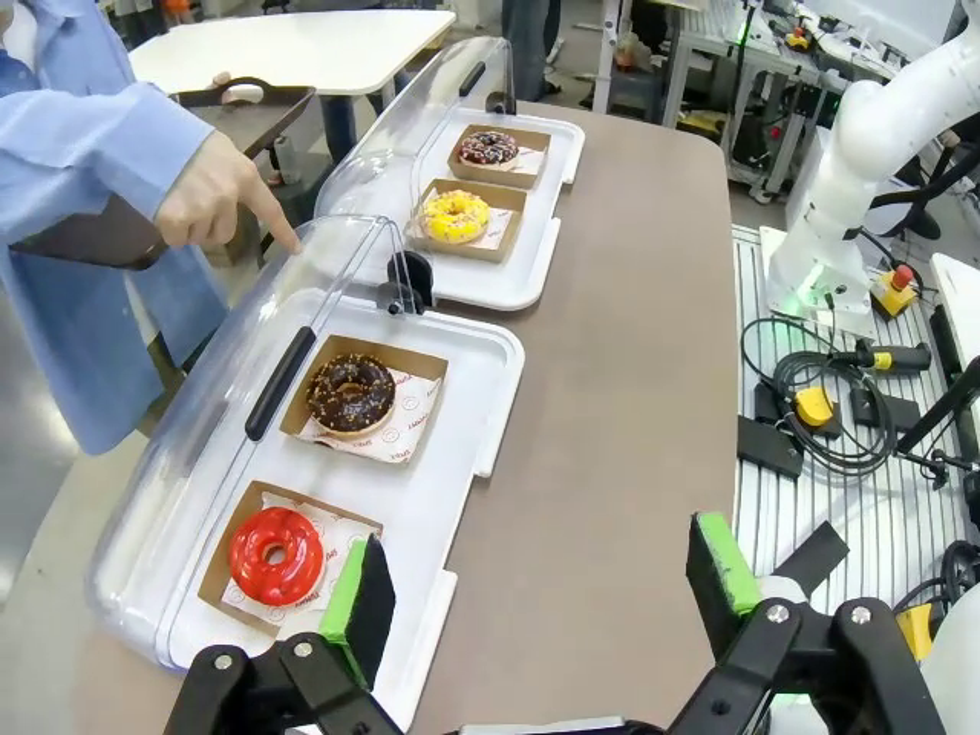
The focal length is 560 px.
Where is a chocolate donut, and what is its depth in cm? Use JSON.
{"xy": [352, 391], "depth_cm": 56.8}
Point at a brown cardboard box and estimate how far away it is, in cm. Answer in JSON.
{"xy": [536, 141], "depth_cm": 85.7}
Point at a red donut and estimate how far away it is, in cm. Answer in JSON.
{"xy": [277, 529], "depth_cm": 47.1}
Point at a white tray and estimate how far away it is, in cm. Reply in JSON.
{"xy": [417, 498], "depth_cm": 52.4}
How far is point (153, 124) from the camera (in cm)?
30.0
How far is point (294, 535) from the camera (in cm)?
46.9
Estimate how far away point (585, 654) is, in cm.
44.5
